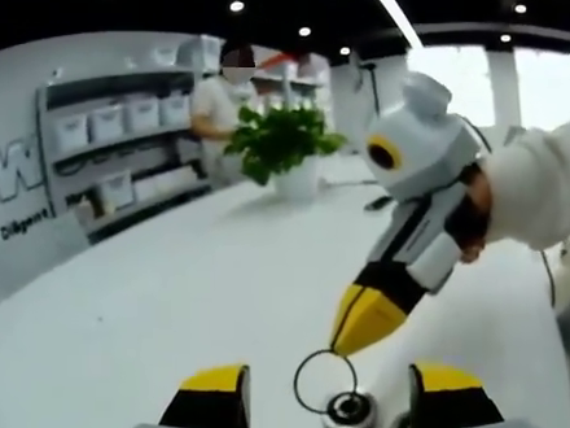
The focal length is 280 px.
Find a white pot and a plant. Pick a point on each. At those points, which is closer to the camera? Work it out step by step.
White pot: pixel (297, 186), depth ≈ 80.3 cm
Plant: pixel (273, 140), depth ≈ 71.9 cm
Depths: 71.9 < 80.3
Answer: plant
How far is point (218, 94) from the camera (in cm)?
131.0
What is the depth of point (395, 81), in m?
4.459
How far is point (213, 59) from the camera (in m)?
2.210
